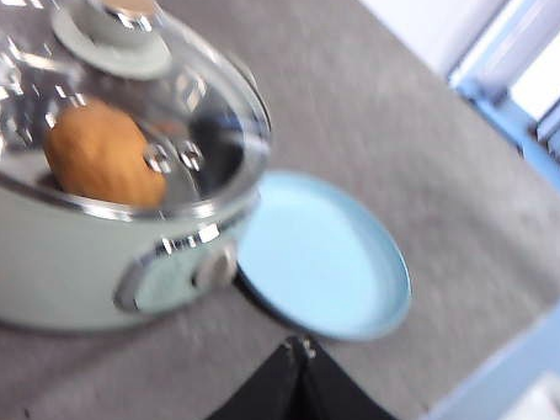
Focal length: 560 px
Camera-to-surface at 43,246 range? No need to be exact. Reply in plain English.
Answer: Close to 30cm.
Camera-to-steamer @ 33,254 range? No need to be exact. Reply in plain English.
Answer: Close to 30cm.
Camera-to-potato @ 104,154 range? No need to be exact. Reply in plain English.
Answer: Close to 37cm.
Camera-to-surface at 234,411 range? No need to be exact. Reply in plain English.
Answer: Close to 9cm.
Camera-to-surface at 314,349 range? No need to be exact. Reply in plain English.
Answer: Close to 12cm.
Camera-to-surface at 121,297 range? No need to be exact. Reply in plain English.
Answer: Close to 34cm.
